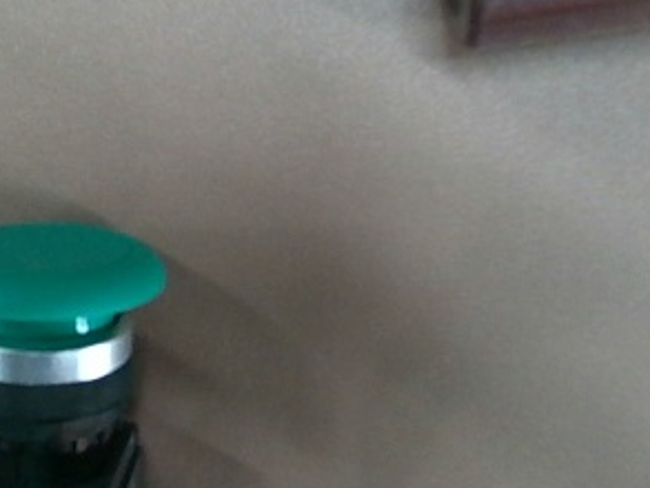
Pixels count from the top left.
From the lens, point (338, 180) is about 15.0 cm away.
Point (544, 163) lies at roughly 15.0 cm from the camera.
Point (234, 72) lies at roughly 14.5 cm from the camera.
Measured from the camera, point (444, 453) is 16.3 cm away.
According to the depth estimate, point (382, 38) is 14.4 cm from the camera.
